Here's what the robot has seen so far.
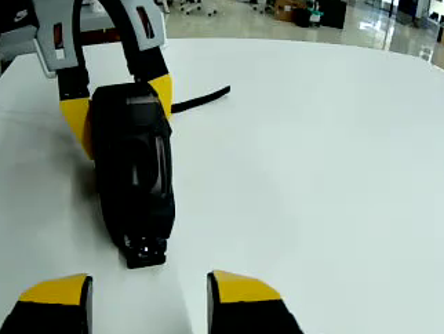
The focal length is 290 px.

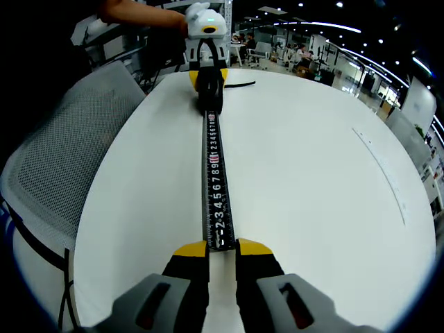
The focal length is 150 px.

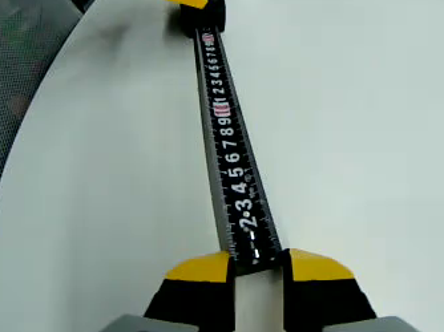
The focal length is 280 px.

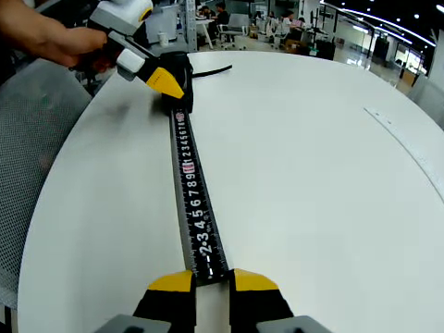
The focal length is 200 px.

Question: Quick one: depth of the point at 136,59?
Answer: That's 0.182 metres.

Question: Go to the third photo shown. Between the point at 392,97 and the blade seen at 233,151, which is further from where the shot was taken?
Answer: The point at 392,97 sits farther back.

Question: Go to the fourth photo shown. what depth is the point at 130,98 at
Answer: Roughly 0.330 metres.

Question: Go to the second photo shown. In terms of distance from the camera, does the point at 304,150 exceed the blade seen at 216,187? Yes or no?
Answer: Yes.

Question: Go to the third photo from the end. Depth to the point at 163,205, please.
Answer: That's 0.150 metres.

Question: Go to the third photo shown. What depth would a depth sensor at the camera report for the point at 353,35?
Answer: It's about 0.232 metres away.

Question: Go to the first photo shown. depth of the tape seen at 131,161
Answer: It's roughly 0.153 metres from the lens.

